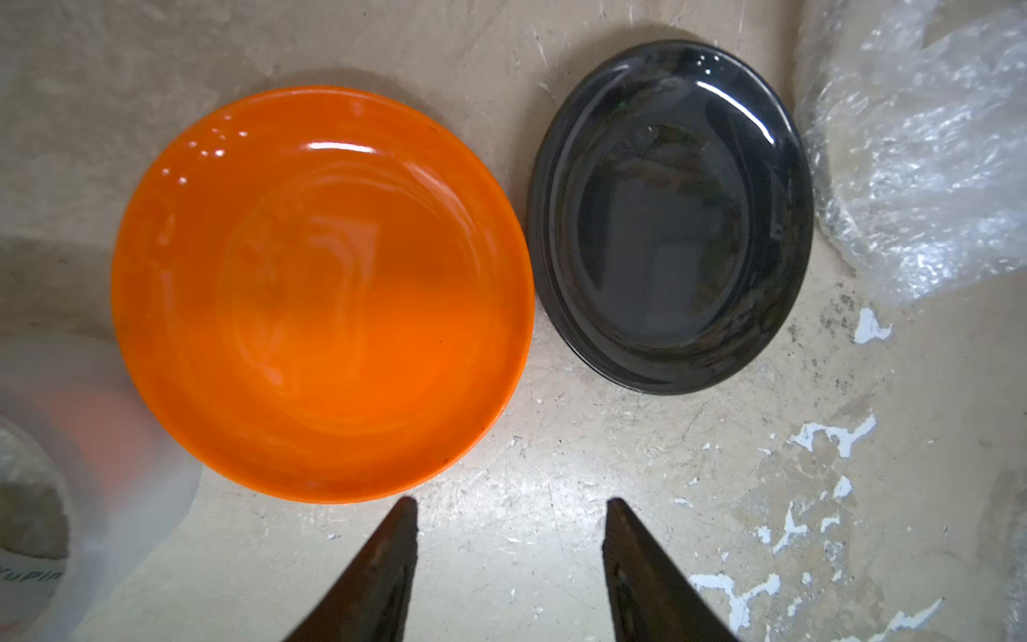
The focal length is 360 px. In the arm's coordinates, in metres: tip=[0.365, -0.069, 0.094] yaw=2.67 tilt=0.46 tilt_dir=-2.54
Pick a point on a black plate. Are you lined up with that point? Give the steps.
Black plate: at (672, 195)
Going straight down, the gripper lands at: (479, 431)
Error right in the image ~ 0.099 m
Error up in the image ~ 0.101 m
Image right, in the arm's axes = (cos(yaw), sin(yaw)) = (cos(2.67), sin(2.67)) = (-0.891, 0.454)
Image up, in the arm's axes = (-sin(yaw), cos(yaw)) = (-0.454, -0.891)
Move = error right * image right + error up * image up = 0.099 * (-0.891, 0.454) + 0.101 * (-0.454, -0.891) = (-0.134, -0.045) m
New position = tip + move = (0.365, -0.069) + (-0.134, -0.045) = (0.231, -0.114) m
Distance to move = sqrt((-0.134)**2 + (-0.045)**2) = 0.141 m
Lined up (within 0.02 m)? 0.141 >= 0.02, so no
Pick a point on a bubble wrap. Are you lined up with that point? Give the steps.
Bubble wrap: at (911, 114)
Going straight down, the gripper lands at: (479, 431)
Error right in the image ~ 0.199 m
Error up in the image ~ 0.132 m
Image right, in the arm's axes = (cos(yaw), sin(yaw)) = (cos(2.67), sin(2.67)) = (-0.891, 0.454)
Image up, in the arm's axes = (-sin(yaw), cos(yaw)) = (-0.454, -0.891)
Move = error right * image right + error up * image up = 0.199 * (-0.891, 0.454) + 0.132 * (-0.454, -0.891) = (-0.237, -0.027) m
New position = tip + move = (0.365, -0.069) + (-0.237, -0.027) = (0.128, -0.096) m
Distance to move = sqrt((-0.237)**2 + (-0.027)**2) = 0.239 m
Lined up (within 0.02 m)? 0.239 >= 0.02, so no
